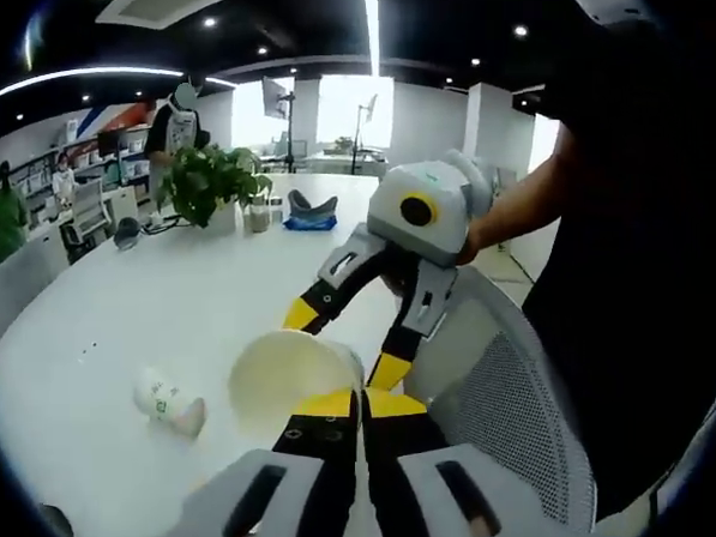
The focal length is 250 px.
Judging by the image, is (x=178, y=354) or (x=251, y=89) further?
(x=251, y=89)

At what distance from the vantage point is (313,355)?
120 millimetres

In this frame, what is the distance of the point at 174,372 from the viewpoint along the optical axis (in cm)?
30.6

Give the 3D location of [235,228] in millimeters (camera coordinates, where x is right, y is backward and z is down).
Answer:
(-436, -825, -143)

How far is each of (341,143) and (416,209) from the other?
437.4 centimetres

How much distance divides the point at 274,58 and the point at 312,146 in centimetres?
226.3

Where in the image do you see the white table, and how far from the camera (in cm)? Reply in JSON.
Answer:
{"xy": [146, 306], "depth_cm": 42.3}

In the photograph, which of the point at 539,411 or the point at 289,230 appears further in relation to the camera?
the point at 289,230

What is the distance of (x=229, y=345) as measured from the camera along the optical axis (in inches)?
14.89

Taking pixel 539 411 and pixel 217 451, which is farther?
pixel 217 451

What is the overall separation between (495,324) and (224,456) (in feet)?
1.26

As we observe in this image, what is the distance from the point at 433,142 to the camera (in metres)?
4.85

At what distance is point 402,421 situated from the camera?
0.261 ft

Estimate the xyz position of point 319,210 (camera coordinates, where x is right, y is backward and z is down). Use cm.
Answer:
(-12.5, -80.6, -18.9)

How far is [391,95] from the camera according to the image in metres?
4.54

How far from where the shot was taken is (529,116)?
149.85 inches

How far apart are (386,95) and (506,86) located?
8.737 feet

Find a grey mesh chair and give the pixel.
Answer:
[505,403]

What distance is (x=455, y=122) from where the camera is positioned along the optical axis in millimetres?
4631
